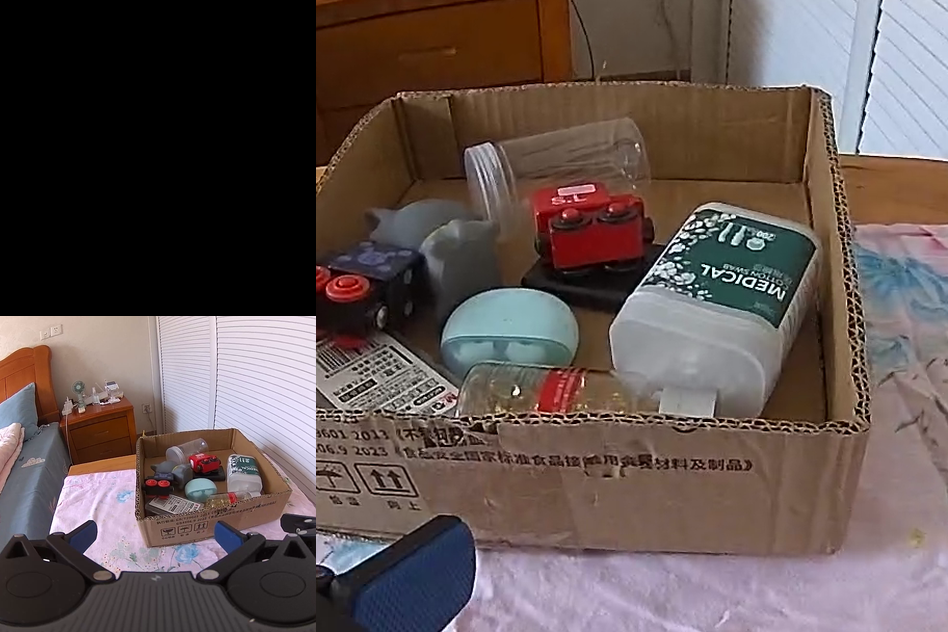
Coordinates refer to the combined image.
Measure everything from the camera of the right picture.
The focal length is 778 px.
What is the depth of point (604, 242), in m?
0.34
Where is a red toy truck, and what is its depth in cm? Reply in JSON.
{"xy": [586, 229], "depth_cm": 33.9}
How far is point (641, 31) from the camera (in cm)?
152.6
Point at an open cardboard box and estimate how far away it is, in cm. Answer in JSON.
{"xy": [543, 479], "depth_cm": 24.7}
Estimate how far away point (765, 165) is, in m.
0.44
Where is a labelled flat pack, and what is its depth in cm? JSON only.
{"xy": [369, 377], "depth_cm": 29.8}
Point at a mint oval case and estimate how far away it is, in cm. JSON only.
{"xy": [508, 336], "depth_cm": 31.0}
